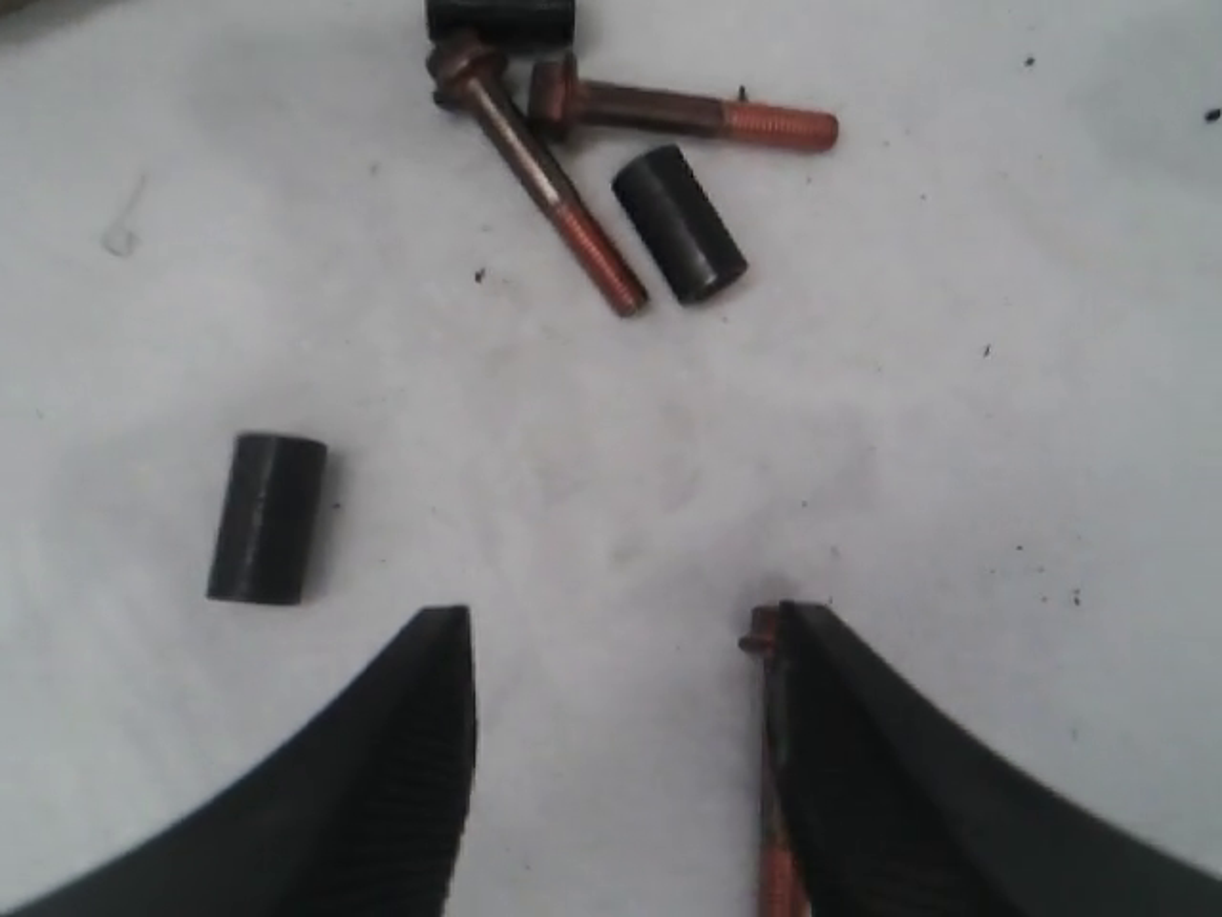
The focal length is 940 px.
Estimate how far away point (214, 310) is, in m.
0.207
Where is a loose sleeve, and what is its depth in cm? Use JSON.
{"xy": [268, 516], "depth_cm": 18.8}
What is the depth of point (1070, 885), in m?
0.062
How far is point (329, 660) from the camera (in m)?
0.196
